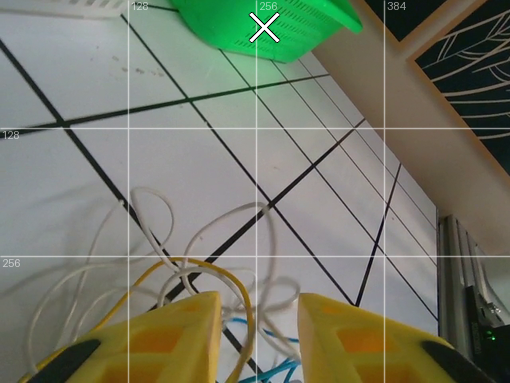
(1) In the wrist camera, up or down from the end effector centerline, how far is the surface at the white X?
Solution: up by 3.2 in
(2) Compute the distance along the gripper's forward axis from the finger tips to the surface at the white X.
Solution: approx. 10.5 in
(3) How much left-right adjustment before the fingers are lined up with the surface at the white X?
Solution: right by 0.3 in
